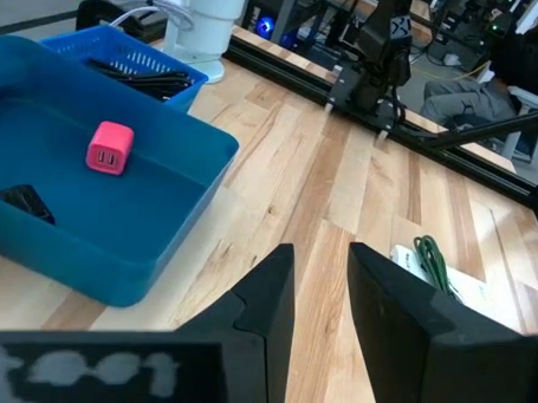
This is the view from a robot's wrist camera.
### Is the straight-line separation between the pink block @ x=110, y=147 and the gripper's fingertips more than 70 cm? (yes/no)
No

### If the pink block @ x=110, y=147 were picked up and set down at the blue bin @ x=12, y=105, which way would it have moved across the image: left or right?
Left

